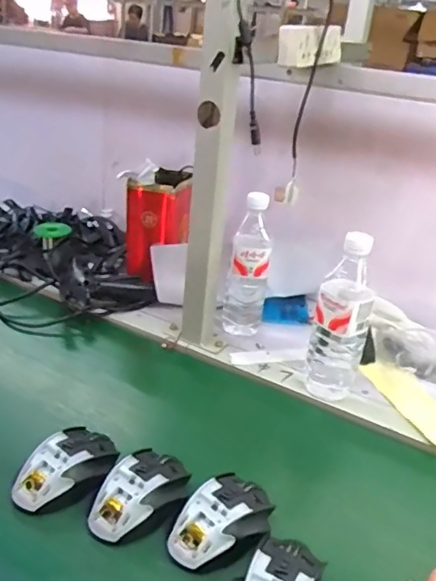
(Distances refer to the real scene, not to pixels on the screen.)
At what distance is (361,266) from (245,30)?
0.310 metres

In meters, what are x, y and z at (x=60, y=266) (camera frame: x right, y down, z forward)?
(-0.279, -0.042, 0.958)

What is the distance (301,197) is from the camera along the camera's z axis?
951 mm

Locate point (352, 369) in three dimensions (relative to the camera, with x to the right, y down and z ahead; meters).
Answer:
(0.179, 0.105, 0.740)

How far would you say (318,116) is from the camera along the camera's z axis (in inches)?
35.07

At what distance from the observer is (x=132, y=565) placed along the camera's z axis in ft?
1.666

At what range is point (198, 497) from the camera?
0.536 metres

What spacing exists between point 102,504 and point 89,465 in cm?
4.7

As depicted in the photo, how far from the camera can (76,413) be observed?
675 millimetres

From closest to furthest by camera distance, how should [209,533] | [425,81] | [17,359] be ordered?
[209,533], [17,359], [425,81]

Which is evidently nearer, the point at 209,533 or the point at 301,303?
the point at 209,533

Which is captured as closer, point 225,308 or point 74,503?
point 74,503

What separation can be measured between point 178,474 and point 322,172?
1.891 ft

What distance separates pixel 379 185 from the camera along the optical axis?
0.939m

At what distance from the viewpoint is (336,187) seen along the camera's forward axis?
0.946m

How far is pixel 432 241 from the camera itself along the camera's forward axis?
932 millimetres

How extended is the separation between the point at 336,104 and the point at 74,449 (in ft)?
2.157

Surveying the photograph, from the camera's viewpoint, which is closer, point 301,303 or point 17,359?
point 17,359

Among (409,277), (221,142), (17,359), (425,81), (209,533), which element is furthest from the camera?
(409,277)

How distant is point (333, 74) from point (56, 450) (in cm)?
68.6

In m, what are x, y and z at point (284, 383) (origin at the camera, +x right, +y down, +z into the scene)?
(0.094, 0.132, 0.782)

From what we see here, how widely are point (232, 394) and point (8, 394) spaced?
34.9 cm

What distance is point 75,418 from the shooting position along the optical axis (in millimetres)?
662
